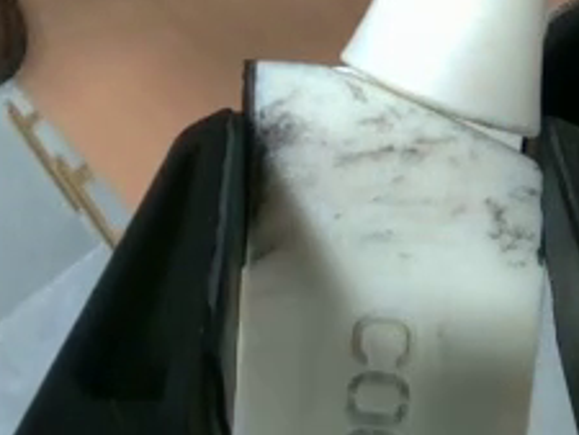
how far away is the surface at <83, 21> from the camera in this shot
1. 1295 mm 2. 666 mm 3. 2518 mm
2.
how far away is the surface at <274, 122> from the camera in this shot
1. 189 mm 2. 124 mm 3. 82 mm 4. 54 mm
2.
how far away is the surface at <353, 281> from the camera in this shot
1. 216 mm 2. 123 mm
2.
